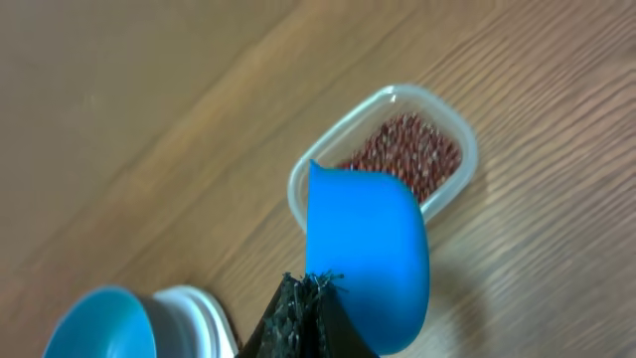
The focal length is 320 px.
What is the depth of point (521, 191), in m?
0.282
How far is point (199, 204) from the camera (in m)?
0.446
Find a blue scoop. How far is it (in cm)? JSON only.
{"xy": [368, 245], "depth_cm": 11.1}
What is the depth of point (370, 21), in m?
0.419
